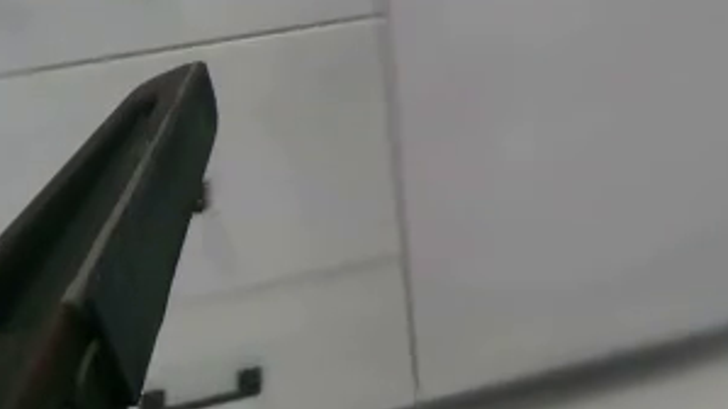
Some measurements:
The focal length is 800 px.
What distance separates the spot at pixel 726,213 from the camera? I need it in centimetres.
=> Roughly 72.7 cm from the viewpoint.
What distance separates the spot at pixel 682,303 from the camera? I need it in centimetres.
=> Roughly 80.8 cm from the viewpoint.
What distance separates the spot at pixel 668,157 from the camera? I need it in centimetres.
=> Roughly 66.2 cm from the viewpoint.
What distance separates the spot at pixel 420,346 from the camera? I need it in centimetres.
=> Roughly 76.4 cm from the viewpoint.
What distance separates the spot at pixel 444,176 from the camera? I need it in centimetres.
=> Roughly 62.9 cm from the viewpoint.
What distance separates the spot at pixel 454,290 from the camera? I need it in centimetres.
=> Roughly 72.0 cm from the viewpoint.
